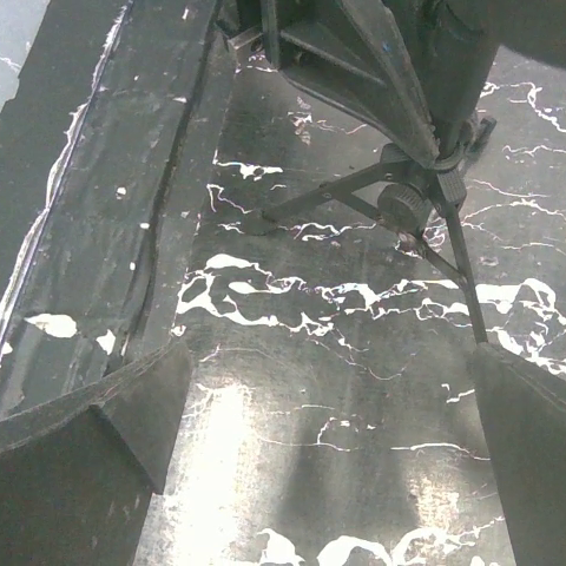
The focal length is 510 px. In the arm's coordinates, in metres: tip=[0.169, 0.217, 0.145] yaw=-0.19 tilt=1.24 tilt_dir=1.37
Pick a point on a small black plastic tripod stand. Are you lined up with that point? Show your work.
Small black plastic tripod stand: at (421, 191)
Spot straight below the gripper: (324, 413)
Offset right in the image ≈ 0.042 m
Offset up in the image ≈ 0.082 m
Image right, in the arm's axes = (cos(yaw), sin(yaw)) = (cos(-0.19), sin(-0.19)) = (0.982, -0.189)
Image up, in the arm's axes = (-sin(yaw), cos(yaw)) = (0.189, 0.982)
Move = offset right × image right + offset up × image up = 0.042 × (0.982, -0.189) + 0.082 × (0.189, 0.982) = (0.057, 0.073) m
Target = tip + move = (0.169, 0.217) + (0.057, 0.073) = (0.226, 0.290) m
Length of the move = √(0.057² + 0.073²) = 0.093 m
Lined up (within 0.02 m)? 0.093 ≥ 0.02, so no
